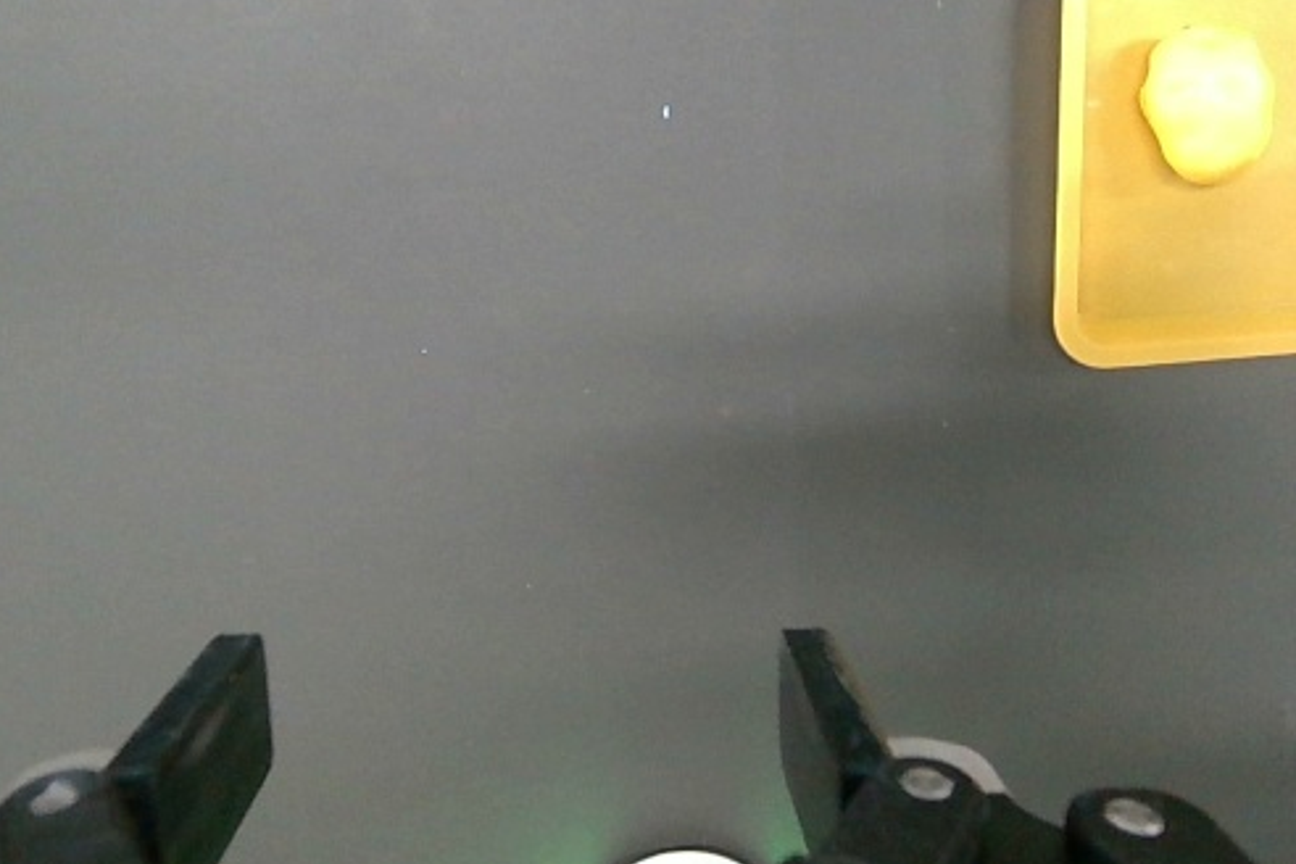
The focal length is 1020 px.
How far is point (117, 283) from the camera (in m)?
0.664
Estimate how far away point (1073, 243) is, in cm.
63.4
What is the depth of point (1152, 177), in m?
0.641
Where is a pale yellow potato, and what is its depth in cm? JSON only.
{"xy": [1205, 96], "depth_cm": 58.4}
